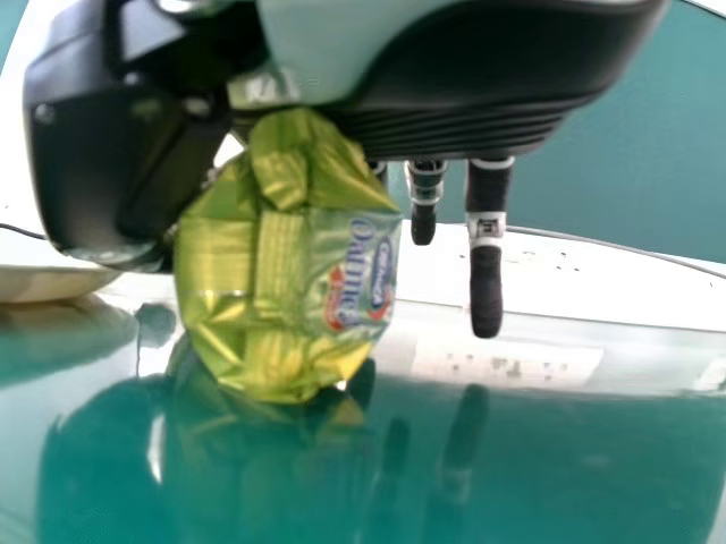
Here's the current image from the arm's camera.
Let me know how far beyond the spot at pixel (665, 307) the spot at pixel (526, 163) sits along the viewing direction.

4 in

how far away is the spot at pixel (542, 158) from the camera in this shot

22 in

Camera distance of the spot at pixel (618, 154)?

22 in

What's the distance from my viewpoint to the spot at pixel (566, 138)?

22 in

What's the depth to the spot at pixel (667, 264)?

19 in

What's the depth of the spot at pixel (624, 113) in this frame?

22 in

